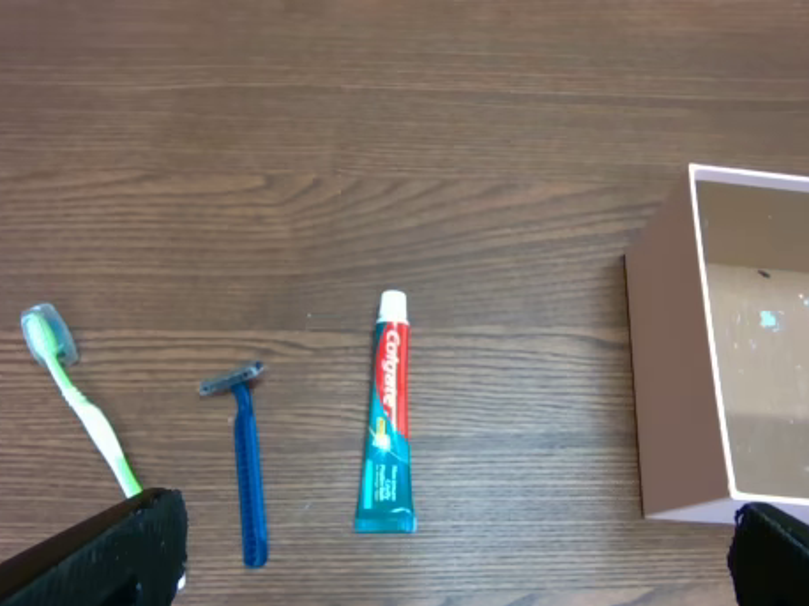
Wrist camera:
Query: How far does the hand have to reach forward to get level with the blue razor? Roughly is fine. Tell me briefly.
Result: About 22 cm along the axis.
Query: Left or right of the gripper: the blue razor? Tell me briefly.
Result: Confirmed: left.
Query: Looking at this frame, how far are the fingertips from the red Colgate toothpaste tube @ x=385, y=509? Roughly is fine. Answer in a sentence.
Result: The gap is 24 cm.
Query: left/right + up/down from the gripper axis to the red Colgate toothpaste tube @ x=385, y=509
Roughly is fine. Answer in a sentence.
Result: You'd move 4 cm left and 17 cm down.
